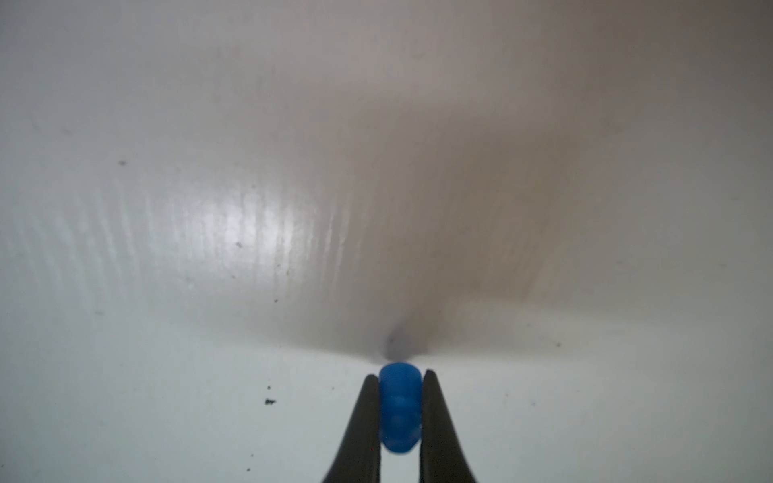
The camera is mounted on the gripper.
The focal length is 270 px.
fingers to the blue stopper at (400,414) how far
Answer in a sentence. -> The Euclidean distance from the gripper fingertips to the blue stopper at (400,414) is 12 millimeters.
